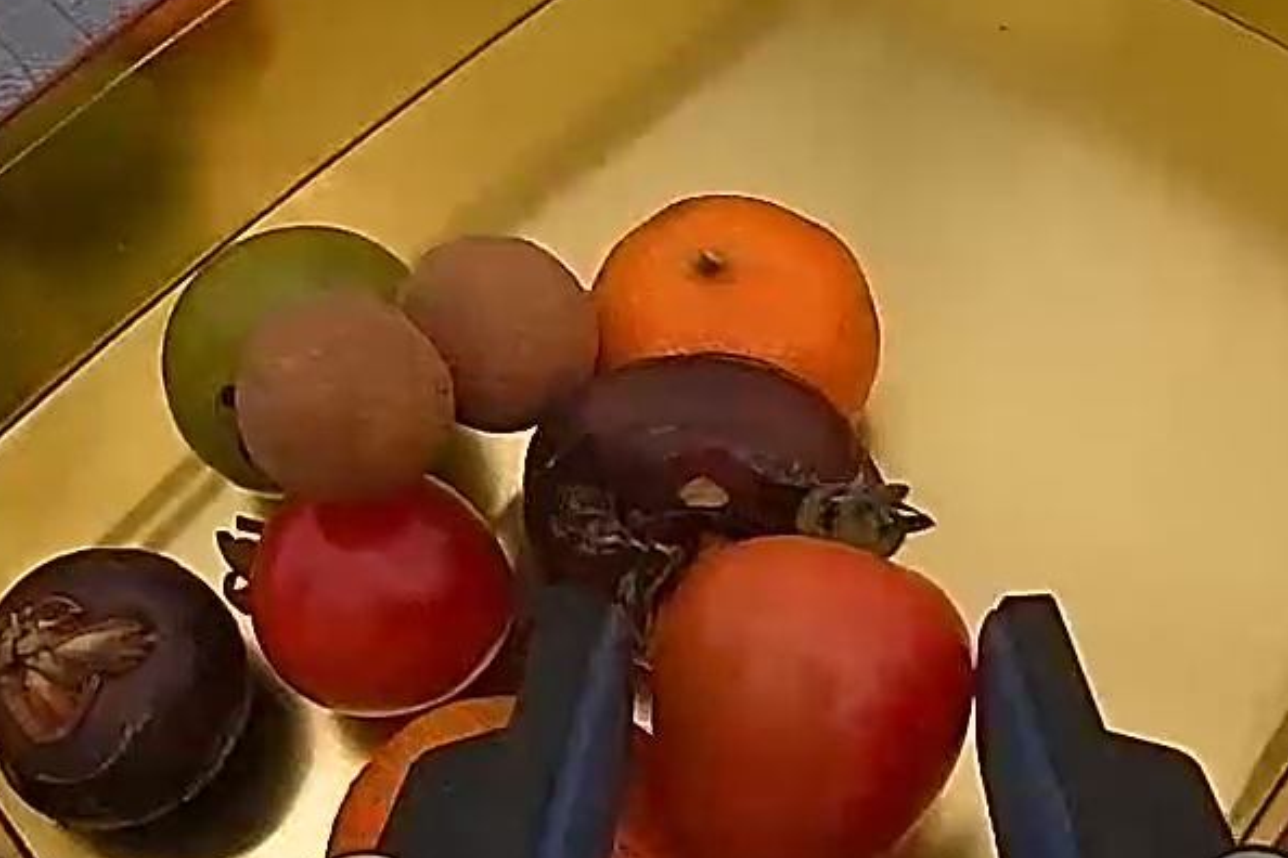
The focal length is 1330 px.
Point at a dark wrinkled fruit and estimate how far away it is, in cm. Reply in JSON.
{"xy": [664, 460], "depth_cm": 13.8}
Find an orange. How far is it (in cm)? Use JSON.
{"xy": [736, 274], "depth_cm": 16.3}
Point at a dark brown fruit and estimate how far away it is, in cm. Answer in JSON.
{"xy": [109, 674], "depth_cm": 13.9}
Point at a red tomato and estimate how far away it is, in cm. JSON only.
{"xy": [807, 674], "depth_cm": 10.6}
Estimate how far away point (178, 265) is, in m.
0.201
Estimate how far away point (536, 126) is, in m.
0.223
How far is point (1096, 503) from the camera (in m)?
0.177
